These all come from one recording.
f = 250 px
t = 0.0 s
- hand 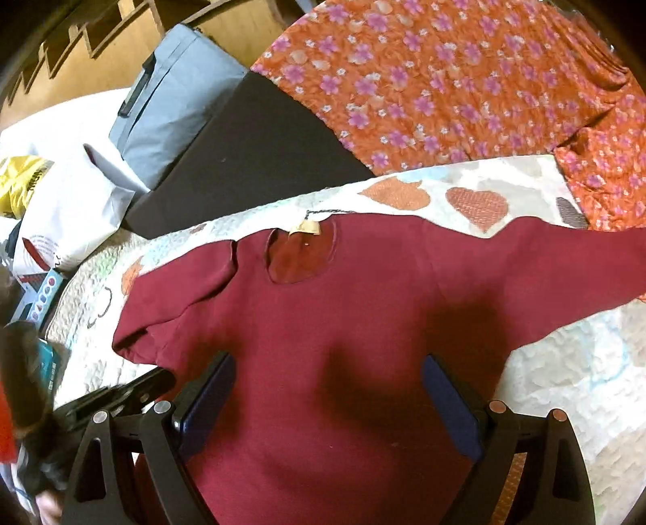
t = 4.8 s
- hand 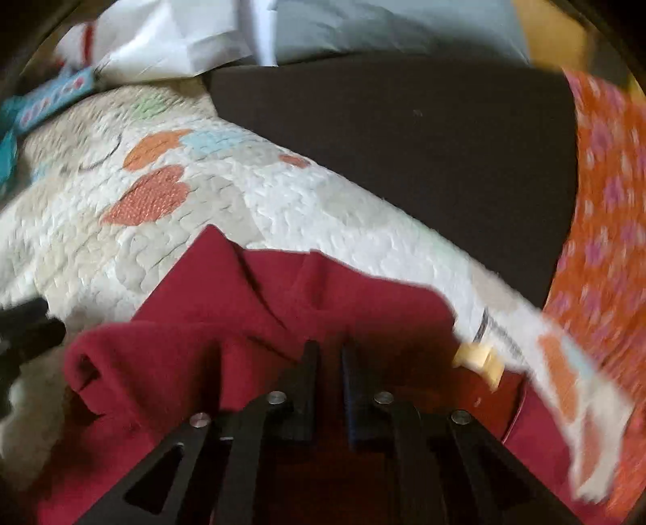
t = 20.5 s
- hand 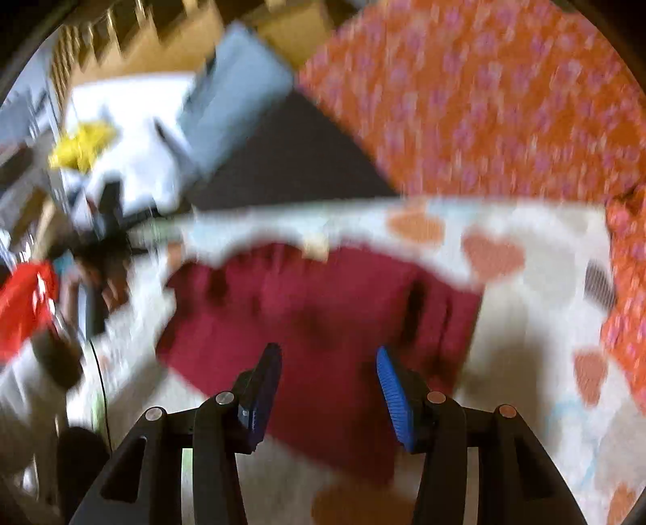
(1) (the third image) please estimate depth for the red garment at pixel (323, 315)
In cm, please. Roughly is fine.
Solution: Around 27 cm.
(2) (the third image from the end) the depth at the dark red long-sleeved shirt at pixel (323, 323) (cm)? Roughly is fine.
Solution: Close to 23 cm.
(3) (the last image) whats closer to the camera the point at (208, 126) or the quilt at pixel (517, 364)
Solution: The quilt at pixel (517, 364) sits closer.
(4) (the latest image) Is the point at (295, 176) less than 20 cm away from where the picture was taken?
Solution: No.
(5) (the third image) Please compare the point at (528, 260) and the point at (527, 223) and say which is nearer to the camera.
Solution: The point at (528, 260) is the nearer one.
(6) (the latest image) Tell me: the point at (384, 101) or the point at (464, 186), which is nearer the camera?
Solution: That would be the point at (384, 101).
